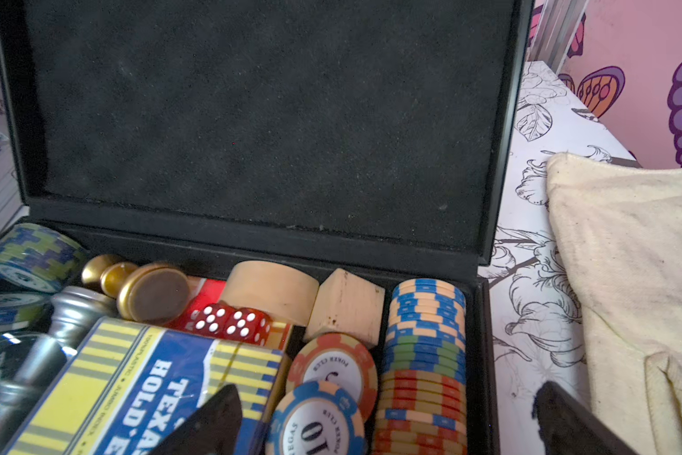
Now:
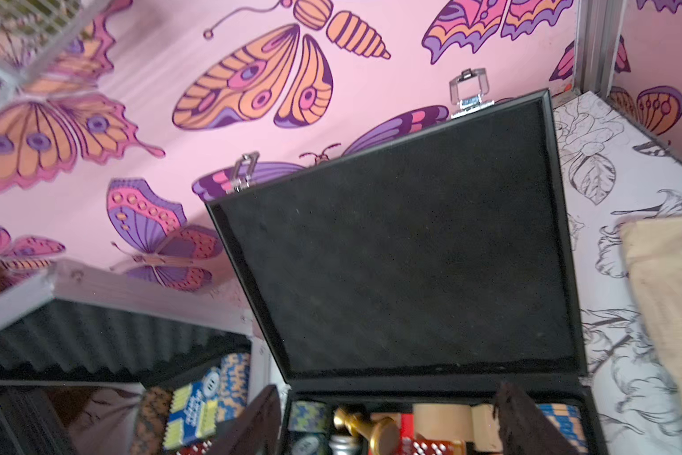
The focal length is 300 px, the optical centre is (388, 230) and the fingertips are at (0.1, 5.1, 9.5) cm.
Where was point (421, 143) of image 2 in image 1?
out of view
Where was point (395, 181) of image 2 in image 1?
out of view
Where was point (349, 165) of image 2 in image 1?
out of view
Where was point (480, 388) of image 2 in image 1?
[343, 256]
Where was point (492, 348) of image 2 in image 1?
[375, 214]
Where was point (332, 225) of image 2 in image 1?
out of view
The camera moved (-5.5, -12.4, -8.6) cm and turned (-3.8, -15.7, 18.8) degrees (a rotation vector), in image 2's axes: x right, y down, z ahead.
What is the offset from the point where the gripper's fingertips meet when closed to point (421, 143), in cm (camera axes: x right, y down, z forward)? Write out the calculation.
In image 1: out of view, so can't triangulate
Estimated depth ≈ 22.0 cm
Right of the camera ≈ 2.4 cm
Down from the camera ≈ -5.9 cm
From the fingertips = (right, down, depth) - fingertips = (2.4, -5.9, 22.0) - (0.1, 5.1, 9.5) = (2.3, -11.0, 12.5) cm
Between the fingers? no
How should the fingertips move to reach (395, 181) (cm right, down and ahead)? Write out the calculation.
In image 1: out of view, so can't triangulate
Estimated depth ≈ 23.7 cm
Right of the camera ≈ 0.6 cm
Down from the camera ≈ -3.6 cm
From the fingertips = (right, down, depth) - fingertips = (0.6, -3.6, 23.7) - (0.1, 5.1, 9.5) = (0.5, -8.7, 14.2) cm
Between the fingers? no
